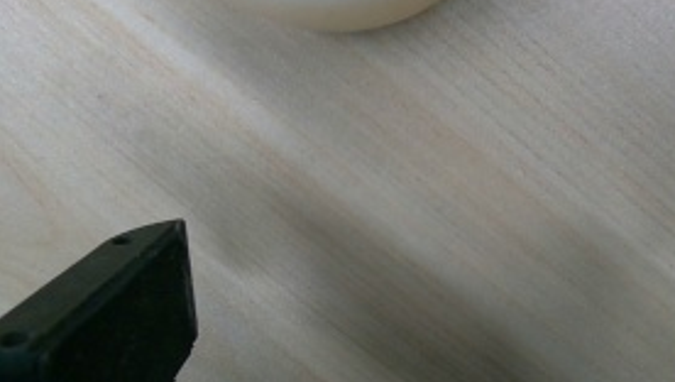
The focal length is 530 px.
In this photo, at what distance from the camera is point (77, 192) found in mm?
126

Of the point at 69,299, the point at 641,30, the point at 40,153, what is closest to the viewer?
the point at 69,299

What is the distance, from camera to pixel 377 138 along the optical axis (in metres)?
0.12

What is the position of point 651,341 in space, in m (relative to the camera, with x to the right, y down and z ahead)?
(0.074, 0.035, 0.116)

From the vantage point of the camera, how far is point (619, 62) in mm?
105

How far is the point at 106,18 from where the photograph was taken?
11.7 cm

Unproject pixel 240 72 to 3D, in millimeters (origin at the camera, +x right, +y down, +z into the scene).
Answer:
(-20, -25, 115)

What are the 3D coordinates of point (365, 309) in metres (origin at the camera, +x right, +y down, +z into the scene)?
(0.007, 0.028, 0.123)

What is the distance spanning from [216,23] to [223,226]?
43mm

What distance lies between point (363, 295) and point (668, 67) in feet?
0.27

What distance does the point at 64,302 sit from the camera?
0.224ft

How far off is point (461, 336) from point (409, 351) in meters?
0.01

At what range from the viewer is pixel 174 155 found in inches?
4.76

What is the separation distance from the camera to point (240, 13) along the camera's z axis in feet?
0.37

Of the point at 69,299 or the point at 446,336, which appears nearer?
the point at 69,299

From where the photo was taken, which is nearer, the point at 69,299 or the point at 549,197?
the point at 69,299

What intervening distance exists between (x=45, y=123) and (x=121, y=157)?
0.02m

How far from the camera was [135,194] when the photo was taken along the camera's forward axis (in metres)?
0.12

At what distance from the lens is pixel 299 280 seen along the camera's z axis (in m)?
0.12

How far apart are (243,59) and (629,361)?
0.365 ft

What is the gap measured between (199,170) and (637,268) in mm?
100

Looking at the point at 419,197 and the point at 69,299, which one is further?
the point at 419,197

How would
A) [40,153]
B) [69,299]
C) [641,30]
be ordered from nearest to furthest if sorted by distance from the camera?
1. [69,299]
2. [641,30]
3. [40,153]
